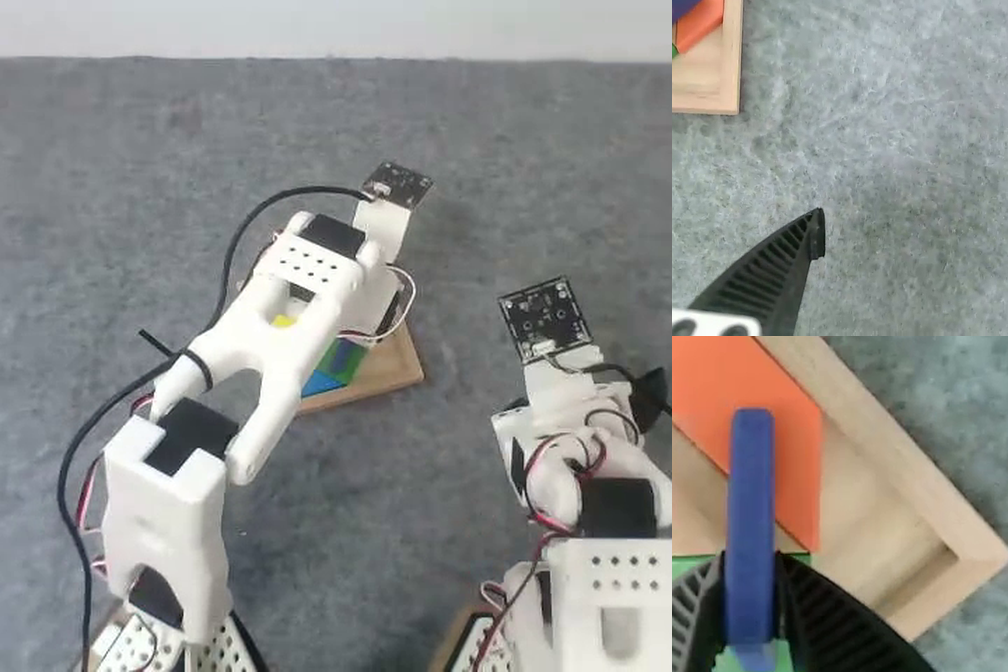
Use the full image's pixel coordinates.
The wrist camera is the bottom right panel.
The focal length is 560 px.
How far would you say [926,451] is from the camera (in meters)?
0.139

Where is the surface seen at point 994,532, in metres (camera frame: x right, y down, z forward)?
(0.040, 0.007, 0.148)

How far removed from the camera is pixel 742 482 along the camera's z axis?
0.355 ft

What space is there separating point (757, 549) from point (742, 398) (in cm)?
3.4

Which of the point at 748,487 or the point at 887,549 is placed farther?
the point at 887,549

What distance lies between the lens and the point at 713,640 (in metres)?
0.108

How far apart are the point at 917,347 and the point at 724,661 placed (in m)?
0.090

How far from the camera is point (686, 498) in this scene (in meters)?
0.127

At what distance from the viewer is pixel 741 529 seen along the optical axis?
10.7 cm

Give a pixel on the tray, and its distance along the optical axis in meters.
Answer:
(896,462), 0.130 meters

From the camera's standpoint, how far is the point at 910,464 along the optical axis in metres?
0.131

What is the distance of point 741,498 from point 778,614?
0.98 inches

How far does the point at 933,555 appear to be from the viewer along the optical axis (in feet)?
0.474

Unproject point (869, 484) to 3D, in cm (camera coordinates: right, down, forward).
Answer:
(0.7, -0.5, 13.7)

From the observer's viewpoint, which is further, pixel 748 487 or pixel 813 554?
pixel 813 554

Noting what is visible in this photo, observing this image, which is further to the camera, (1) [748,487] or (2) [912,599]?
(2) [912,599]

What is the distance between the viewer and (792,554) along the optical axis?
0.440 feet
